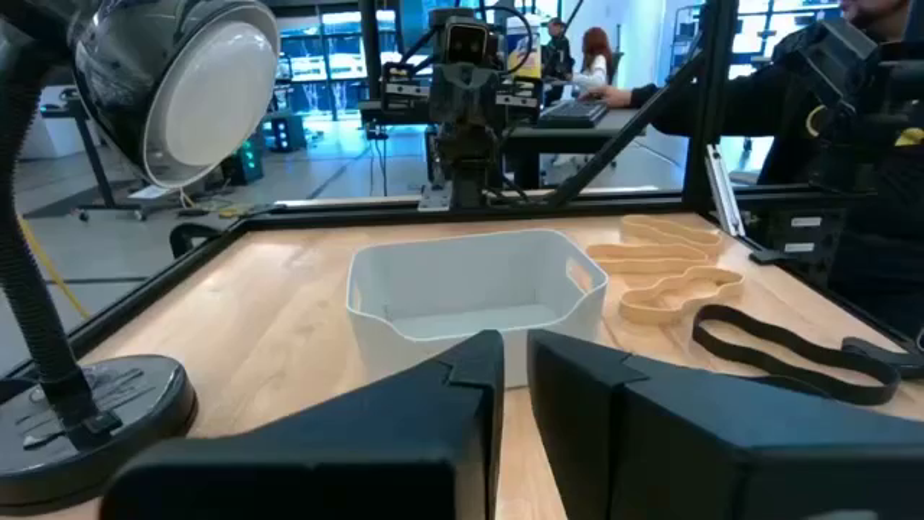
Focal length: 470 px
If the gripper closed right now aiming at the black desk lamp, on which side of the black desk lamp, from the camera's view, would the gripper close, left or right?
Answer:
right
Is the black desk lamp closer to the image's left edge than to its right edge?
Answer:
yes
